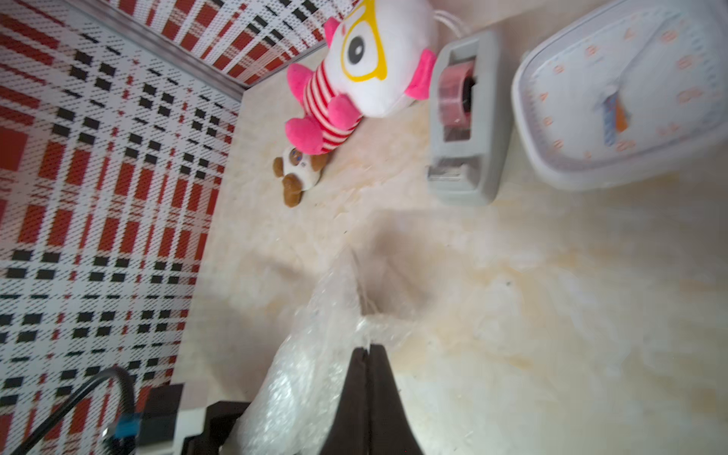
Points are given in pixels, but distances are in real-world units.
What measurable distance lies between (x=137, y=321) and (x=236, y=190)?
0.381 meters

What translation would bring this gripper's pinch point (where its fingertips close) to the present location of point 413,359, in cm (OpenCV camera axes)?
(4.1, 6.0, 12.8)

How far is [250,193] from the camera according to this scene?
518mm

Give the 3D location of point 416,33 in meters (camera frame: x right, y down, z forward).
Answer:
(0.045, -0.157, 0.225)

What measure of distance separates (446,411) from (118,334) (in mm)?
739

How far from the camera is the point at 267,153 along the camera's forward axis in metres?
0.501

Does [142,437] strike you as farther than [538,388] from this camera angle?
Yes

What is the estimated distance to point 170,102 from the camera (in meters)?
0.619

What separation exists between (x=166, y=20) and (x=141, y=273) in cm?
51.6

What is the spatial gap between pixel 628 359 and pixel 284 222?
39.1 cm

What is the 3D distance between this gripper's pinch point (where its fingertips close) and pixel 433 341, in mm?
140

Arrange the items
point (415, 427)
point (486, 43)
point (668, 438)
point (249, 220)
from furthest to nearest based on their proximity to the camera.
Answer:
point (249, 220)
point (415, 427)
point (486, 43)
point (668, 438)

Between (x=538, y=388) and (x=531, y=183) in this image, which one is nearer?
(x=538, y=388)

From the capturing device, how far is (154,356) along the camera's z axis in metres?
0.629

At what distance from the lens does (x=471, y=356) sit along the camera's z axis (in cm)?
19.4

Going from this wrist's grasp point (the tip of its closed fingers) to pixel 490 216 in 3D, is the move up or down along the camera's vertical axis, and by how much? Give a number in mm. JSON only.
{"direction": "up", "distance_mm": 56}

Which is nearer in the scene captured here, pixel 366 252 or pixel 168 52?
pixel 366 252

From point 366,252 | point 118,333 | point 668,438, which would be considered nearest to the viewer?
point 668,438

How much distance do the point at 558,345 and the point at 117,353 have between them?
831mm

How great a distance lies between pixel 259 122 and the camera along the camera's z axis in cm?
56.7

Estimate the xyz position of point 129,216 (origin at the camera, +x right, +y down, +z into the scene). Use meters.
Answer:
(-0.537, -0.017, 0.578)

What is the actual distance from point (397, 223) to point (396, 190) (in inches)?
1.36

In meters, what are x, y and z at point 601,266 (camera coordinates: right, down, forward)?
(0.146, 0.025, 0.157)

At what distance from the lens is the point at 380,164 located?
298 mm

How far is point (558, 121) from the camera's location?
154 millimetres

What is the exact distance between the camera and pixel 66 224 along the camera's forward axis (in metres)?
0.510

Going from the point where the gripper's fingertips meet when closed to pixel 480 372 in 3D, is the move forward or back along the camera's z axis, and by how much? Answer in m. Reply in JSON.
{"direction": "forward", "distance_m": 0.093}
